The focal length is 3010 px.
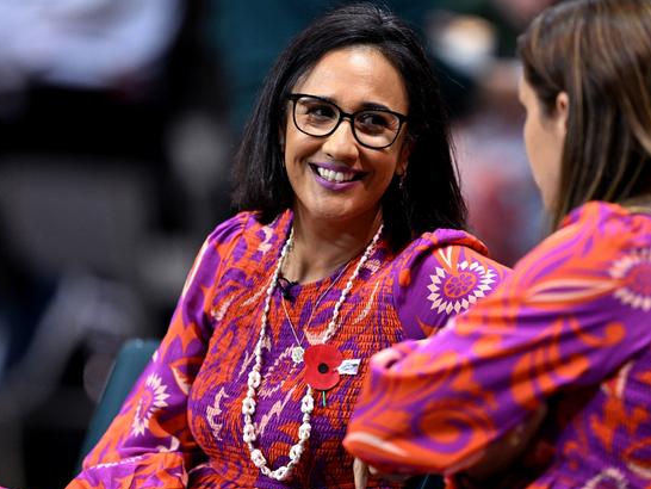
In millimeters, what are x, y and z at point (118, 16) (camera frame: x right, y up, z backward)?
(-708, 782, -10316)

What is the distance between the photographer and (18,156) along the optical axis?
1023 centimetres

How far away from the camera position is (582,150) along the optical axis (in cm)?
420

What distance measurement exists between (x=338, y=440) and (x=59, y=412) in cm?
480

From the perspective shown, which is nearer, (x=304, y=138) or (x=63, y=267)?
(x=304, y=138)

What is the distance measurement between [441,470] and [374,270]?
1177 millimetres

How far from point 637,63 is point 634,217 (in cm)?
22

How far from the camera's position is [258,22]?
9337mm

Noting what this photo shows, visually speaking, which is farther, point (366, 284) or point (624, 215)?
point (366, 284)

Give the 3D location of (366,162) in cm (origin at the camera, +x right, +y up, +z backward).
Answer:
(7, 14, -519)

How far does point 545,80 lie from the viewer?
14.1 feet

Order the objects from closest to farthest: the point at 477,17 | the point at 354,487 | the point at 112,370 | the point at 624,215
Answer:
the point at 624,215
the point at 354,487
the point at 112,370
the point at 477,17

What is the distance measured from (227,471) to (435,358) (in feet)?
3.86

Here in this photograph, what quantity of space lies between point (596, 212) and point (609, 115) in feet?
0.48

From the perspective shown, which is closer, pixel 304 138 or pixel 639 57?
pixel 639 57

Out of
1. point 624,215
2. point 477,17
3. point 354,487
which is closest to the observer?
point 624,215

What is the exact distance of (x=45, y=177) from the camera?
10145 mm

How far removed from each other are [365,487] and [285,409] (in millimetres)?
236

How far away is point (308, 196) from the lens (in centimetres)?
526

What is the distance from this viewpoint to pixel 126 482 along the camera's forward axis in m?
5.24

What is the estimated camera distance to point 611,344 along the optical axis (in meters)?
3.99

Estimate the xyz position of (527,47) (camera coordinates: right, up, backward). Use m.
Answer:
(0.29, 0.29, -4.36)

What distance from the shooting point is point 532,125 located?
4405 millimetres
